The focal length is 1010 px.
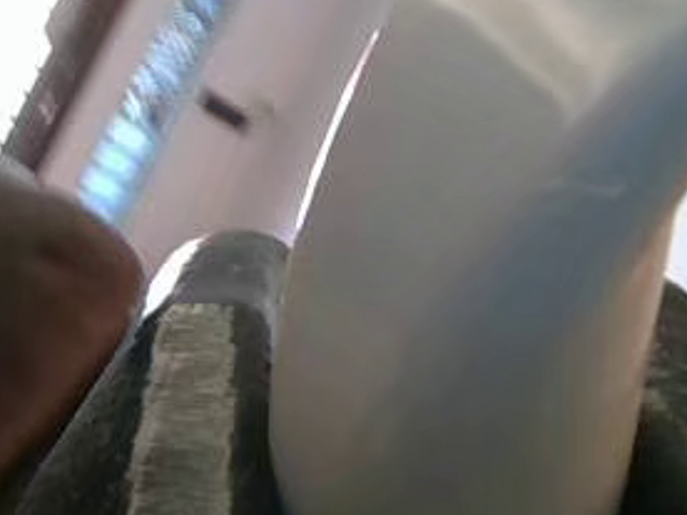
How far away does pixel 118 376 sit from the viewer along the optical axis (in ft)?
0.21

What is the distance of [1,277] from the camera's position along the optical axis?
89.3 centimetres

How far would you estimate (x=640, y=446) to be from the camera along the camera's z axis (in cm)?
6.2

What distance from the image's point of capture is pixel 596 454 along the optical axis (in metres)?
0.06

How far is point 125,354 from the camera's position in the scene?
67 millimetres
